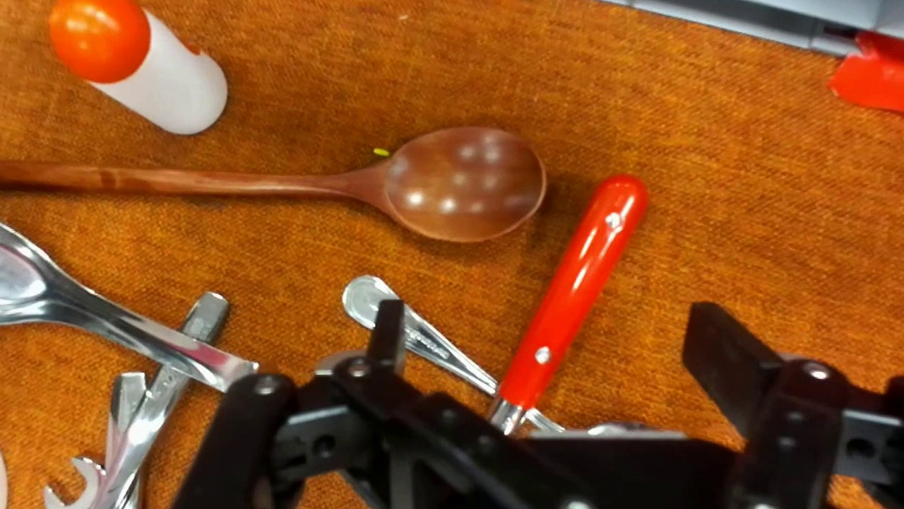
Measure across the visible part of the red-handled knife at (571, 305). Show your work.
Actual size ≈ 1.5 cm
Edges: (546, 292), (587, 314)
Size in the image = √((587 - 546)² + (314 - 292)²) = 47 px
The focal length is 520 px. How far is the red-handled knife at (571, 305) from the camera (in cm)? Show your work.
Depth = focal length × actual size / size in the image = 520 × 1.5 / 47 = 16.6 cm
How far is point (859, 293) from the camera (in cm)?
18.1
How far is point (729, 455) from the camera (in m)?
0.09
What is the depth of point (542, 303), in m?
0.17
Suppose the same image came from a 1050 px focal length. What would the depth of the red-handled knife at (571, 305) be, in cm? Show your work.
Depth = focal length × actual size / size in the image = 1050 × 1.5 / 47 = 33.5 cm
